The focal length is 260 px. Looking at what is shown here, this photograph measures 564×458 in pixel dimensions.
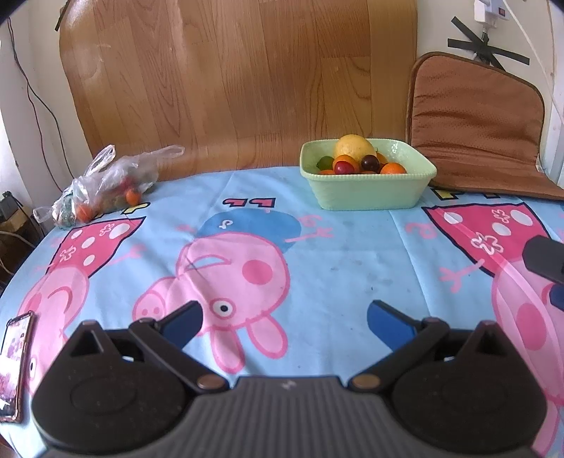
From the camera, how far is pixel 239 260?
270mm

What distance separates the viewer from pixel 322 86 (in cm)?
41.4

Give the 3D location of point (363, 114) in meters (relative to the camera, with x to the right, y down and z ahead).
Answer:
(0.144, -0.243, 0.444)

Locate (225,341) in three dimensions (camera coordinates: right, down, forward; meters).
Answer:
(-0.049, 0.078, 0.192)

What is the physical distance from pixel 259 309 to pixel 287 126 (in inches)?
15.05

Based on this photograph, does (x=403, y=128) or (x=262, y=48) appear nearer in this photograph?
(x=262, y=48)

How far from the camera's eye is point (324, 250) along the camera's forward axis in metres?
0.268

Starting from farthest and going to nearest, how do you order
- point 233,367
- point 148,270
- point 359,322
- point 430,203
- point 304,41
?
1. point 304,41
2. point 430,203
3. point 148,270
4. point 359,322
5. point 233,367

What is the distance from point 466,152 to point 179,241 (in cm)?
54.3

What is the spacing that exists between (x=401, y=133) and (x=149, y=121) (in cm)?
53.1

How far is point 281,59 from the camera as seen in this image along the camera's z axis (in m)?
0.377

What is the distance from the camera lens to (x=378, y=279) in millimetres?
227

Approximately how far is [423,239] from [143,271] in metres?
0.317

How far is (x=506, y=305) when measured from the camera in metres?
0.174

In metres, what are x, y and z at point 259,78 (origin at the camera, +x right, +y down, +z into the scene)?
(-0.052, -0.296, 0.405)

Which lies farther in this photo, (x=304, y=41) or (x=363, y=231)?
(x=304, y=41)

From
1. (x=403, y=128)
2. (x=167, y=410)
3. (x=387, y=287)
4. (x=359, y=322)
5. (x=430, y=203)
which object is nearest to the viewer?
(x=167, y=410)

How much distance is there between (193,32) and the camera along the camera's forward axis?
1.132ft

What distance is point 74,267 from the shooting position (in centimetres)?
28.9

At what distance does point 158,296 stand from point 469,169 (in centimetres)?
51.3

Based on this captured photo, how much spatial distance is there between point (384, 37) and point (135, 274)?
0.521m

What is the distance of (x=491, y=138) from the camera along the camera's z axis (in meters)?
0.401

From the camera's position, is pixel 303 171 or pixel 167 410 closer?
pixel 167 410
